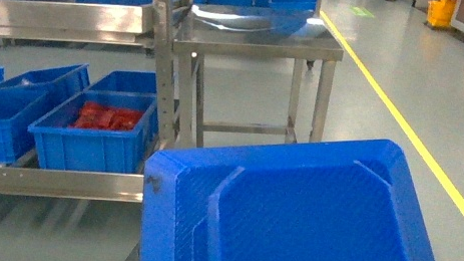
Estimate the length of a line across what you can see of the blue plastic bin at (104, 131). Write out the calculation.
Real size ≈ 40.5 cm
Edges: (29, 128), (151, 134)
Apparent size = √((151 - 29)² + (134 - 128)²) = 122 px
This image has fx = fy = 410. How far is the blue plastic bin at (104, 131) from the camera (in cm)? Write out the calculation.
Depth = focal length · real size / apparent size = 410 · 40.5 / 122 = 136.1 cm
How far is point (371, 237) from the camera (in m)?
0.065
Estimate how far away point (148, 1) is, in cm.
151.4
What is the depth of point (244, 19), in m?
1.602
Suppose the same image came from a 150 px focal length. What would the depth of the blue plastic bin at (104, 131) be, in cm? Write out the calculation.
Depth = focal length · real size / apparent size = 150 · 40.5 / 122 = 49.8 cm
